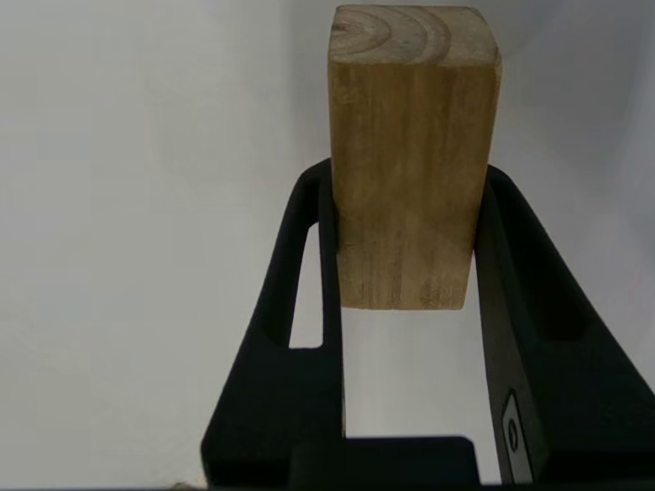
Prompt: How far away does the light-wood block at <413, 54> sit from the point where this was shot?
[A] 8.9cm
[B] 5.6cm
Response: [A] 8.9cm

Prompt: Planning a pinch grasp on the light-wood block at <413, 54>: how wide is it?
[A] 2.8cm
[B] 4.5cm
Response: [A] 2.8cm

